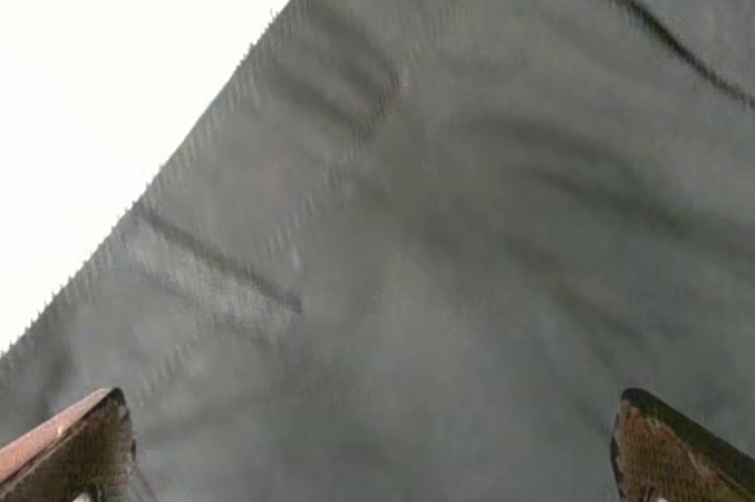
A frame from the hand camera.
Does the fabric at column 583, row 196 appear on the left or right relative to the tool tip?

right

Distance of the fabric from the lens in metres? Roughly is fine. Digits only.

0.19

